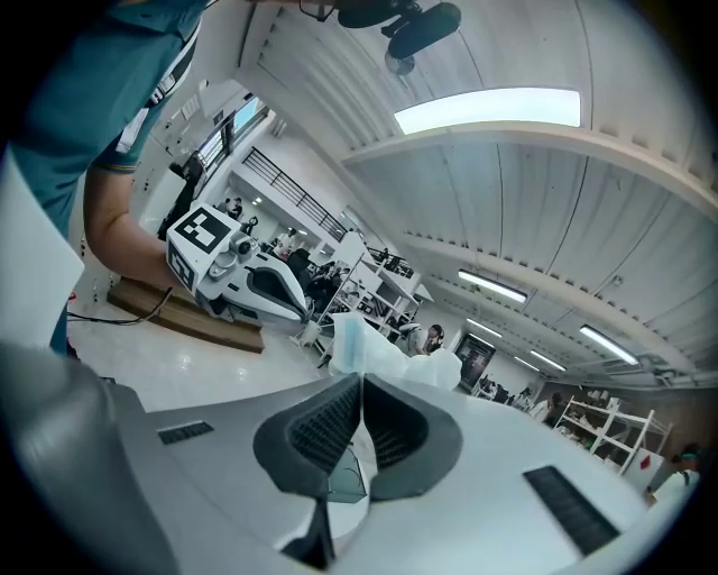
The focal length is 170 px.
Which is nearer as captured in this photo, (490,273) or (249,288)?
(249,288)

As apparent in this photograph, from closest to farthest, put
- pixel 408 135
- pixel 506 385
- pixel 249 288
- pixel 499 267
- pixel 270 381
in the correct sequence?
pixel 249 288 → pixel 408 135 → pixel 270 381 → pixel 499 267 → pixel 506 385

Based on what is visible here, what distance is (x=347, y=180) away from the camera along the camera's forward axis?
259.1cm

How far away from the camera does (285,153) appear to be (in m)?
6.169

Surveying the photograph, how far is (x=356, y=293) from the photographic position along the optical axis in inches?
124.11

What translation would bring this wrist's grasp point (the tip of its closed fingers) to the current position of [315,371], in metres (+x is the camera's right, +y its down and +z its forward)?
(-0.697, 1.198, 2.287)

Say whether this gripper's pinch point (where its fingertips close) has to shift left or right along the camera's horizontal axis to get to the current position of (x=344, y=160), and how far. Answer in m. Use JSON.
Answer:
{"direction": "left", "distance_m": 0.247}

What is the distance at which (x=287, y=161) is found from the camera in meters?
6.389

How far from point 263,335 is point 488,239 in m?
3.737

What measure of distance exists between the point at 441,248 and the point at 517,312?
2.739m

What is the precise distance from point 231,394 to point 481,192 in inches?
130.23

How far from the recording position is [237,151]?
14.058 feet

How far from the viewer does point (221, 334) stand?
5.188 ft

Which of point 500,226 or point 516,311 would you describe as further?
point 516,311

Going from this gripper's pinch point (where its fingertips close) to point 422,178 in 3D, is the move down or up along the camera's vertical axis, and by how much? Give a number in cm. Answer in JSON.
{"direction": "up", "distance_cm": 154.6}

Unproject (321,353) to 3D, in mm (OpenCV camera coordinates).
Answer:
(-757, 1198, 3009)

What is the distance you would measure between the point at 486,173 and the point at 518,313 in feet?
12.371

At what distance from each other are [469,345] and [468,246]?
4993mm

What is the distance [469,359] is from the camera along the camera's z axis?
18.644 feet

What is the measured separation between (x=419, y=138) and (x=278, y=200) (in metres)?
7.724

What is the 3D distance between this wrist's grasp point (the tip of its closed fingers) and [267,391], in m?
1.943

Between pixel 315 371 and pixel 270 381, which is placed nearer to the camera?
pixel 270 381

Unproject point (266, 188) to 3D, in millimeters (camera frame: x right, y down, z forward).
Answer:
(-4326, -4556, 6448)

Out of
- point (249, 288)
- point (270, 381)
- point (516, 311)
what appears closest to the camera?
point (249, 288)

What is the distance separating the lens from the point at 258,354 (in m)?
1.891

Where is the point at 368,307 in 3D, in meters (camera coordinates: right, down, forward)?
(0.130, 0.374, 3.440)

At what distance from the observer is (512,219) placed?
5.236ft
